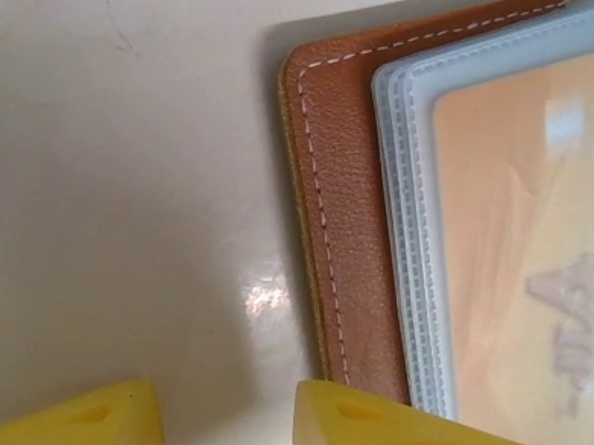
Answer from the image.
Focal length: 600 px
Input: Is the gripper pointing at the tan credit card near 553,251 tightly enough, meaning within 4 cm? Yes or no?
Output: No
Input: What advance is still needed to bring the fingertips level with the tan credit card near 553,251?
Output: About 2 cm
